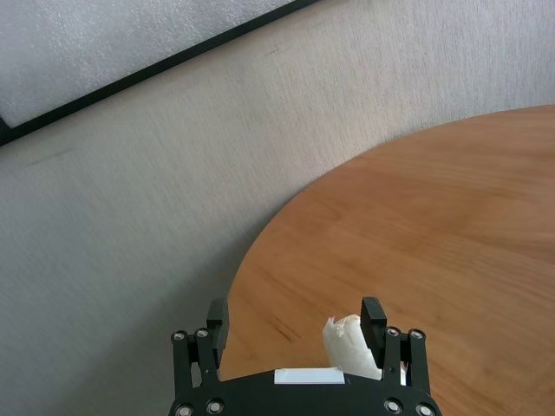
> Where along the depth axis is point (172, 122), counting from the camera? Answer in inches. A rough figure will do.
That's 18 in.
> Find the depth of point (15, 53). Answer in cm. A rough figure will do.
It's about 35 cm away.
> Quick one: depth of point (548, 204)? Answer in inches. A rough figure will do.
Maybe 13 in.
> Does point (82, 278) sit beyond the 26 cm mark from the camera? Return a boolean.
true
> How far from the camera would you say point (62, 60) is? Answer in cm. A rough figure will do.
37 cm or so.
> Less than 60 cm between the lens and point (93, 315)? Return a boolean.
true
